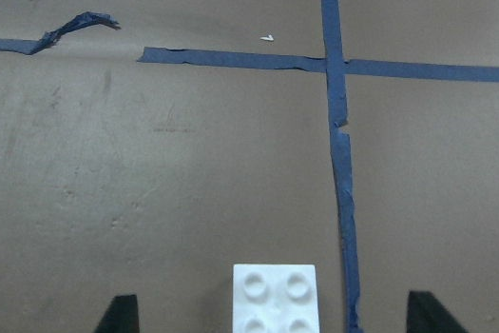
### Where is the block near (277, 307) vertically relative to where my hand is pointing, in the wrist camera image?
Down 0.002 metres

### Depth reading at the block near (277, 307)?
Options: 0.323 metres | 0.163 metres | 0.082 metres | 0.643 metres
0.163 metres

